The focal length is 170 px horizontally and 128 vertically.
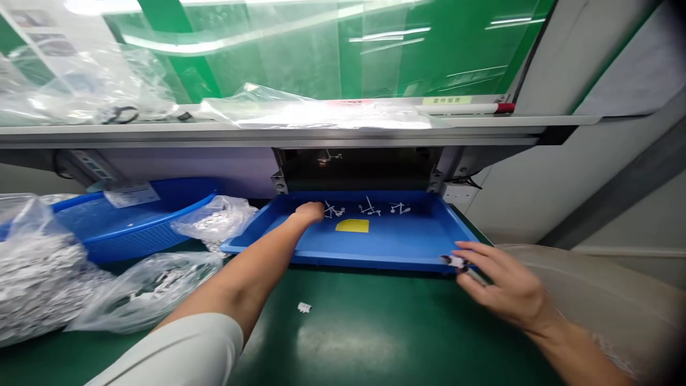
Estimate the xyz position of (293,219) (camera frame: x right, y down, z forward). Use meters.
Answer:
(-0.128, 0.080, 0.382)

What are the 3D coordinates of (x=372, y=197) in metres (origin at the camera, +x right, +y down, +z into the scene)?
(0.093, 0.025, 0.684)

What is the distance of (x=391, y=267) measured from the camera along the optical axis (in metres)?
0.37

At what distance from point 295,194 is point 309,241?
319mm

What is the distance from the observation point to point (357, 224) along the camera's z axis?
0.54m

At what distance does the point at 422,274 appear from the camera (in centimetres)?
37.3

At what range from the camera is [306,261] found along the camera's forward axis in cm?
36.9

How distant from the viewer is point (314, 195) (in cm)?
70.8

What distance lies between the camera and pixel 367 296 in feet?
1.08

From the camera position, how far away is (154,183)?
0.61 meters

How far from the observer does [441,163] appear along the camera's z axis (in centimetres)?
55.9

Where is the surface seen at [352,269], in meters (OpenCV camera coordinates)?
(0.007, 0.226, 0.380)

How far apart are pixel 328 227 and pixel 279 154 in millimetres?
389

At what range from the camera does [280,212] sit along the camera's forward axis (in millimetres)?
599

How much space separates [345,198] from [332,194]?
63mm
